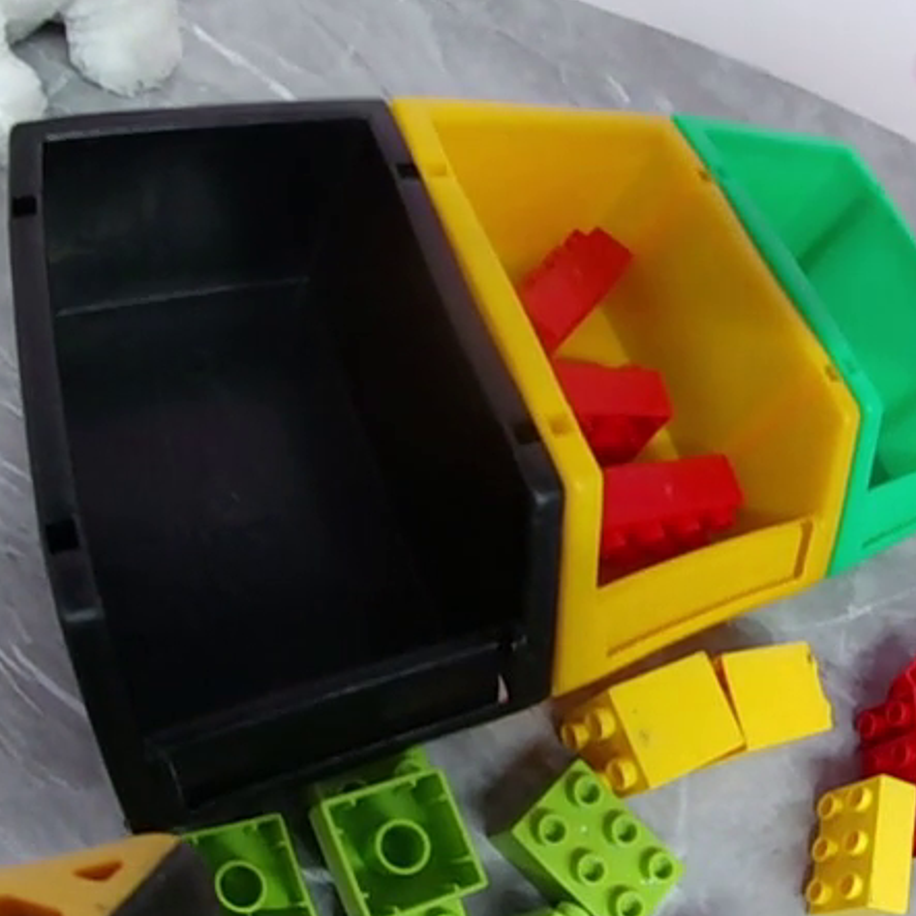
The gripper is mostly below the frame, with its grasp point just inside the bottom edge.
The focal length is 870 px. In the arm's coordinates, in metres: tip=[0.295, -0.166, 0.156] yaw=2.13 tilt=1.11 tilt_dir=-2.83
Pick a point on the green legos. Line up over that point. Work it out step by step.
Green legos: pixel (393, 842)
Going straight down, the gripper lands at: (371, 914)
Error right in the image ~ 0.005 m
Error up in the image ~ 0.018 m
Image right, in the arm's axes = (cos(yaw), sin(yaw)) = (cos(2.13), sin(2.13)) = (-0.531, 0.848)
Image up, in the arm's axes = (-sin(yaw), cos(yaw)) = (-0.848, -0.531)
Move = error right * image right + error up * image up = 0.005 * (-0.531, 0.848) + 0.018 * (-0.848, -0.531) = (-0.018, -0.005) m
Target = tip + move = (0.295, -0.166) + (-0.018, -0.005) = (0.277, -0.171) m
Length of the move = sqrt((-0.018)**2 + (-0.005)**2) = 0.019 m
Lined up before moving (within 0.02 m)? 0.019 < 0.02, so yes
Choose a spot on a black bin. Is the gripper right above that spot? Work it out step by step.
Black bin: pixel (36, 398)
Going straight down, the gripper lands at: (371, 914)
Error right in the image ~ -0.096 m
Error up in the image ~ 0.087 m
Image right, in the arm's axes = (cos(yaw), sin(yaw)) = (cos(2.13), sin(2.13)) = (-0.531, 0.848)
Image up, in the arm's axes = (-sin(yaw), cos(yaw)) = (-0.848, -0.531)
Move = error right * image right + error up * image up = -0.096 * (-0.531, 0.848) + 0.087 * (-0.848, -0.531) = (-0.023, -0.128) m
Target = tip + move = (0.295, -0.166) + (-0.023, -0.128) = (0.272, -0.294) m
Length of the move = sqrt((-0.023)**2 + (-0.128)**2) = 0.130 m
Lined up (within 0.02 m)? 0.130 >= 0.02, so no
